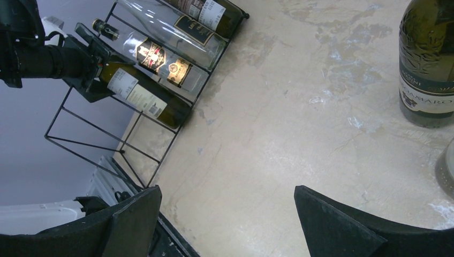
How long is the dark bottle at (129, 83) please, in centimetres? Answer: Estimated 20.0 cm.
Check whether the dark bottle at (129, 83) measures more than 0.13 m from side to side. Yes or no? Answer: no
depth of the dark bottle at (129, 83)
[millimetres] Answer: Looks like 506 mm.
